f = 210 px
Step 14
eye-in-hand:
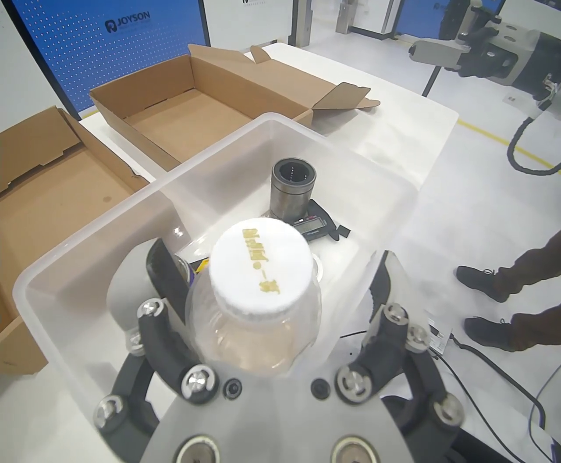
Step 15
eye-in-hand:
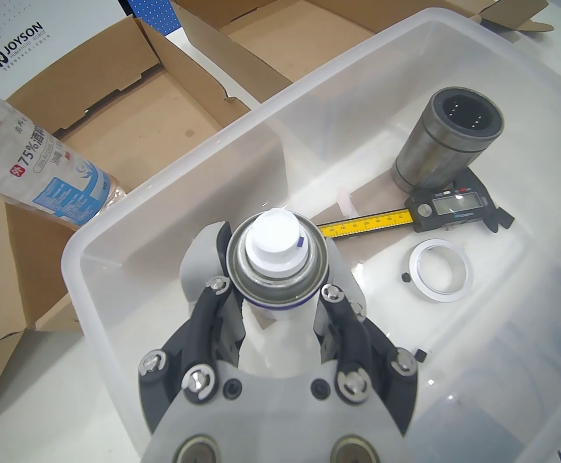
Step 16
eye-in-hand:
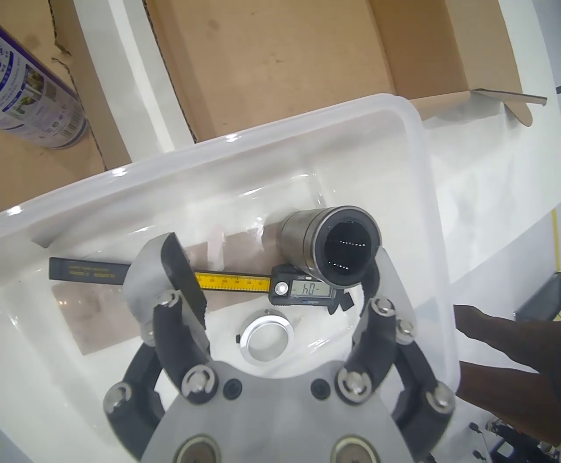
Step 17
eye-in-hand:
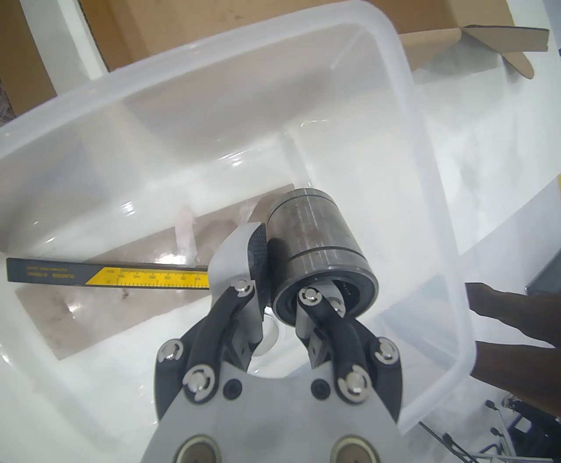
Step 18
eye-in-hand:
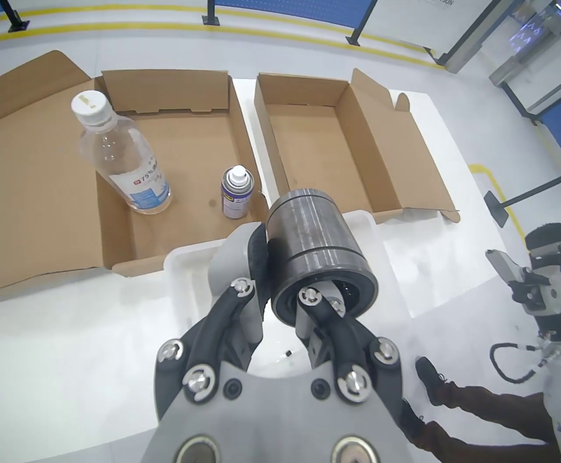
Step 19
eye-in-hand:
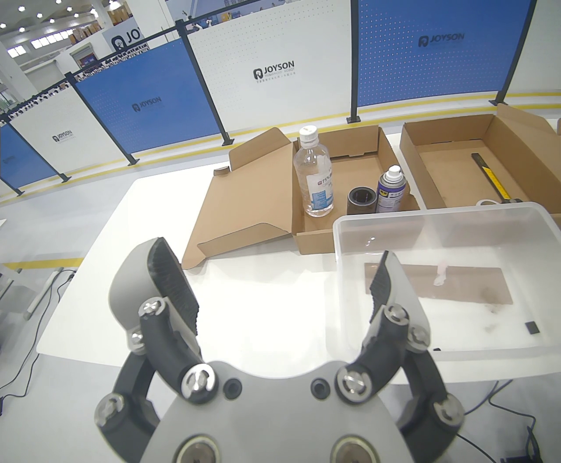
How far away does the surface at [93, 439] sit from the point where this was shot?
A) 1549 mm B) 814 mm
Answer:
B) 814 mm
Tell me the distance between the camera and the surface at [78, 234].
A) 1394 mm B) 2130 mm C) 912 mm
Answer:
B) 2130 mm
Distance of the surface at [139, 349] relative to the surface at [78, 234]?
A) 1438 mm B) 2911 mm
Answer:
B) 2911 mm
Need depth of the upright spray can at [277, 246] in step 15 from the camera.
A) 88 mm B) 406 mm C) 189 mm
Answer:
A) 88 mm
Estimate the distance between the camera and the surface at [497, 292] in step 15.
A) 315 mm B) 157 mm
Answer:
B) 157 mm
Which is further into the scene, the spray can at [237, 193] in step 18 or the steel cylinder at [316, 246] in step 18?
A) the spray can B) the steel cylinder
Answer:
A) the spray can
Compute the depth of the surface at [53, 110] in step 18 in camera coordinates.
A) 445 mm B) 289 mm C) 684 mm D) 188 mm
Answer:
B) 289 mm
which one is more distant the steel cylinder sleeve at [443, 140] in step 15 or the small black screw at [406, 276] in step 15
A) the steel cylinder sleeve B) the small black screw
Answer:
B) the small black screw
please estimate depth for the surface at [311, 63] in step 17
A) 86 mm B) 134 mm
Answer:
A) 86 mm
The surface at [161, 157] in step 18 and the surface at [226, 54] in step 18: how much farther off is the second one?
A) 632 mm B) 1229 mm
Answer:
B) 1229 mm
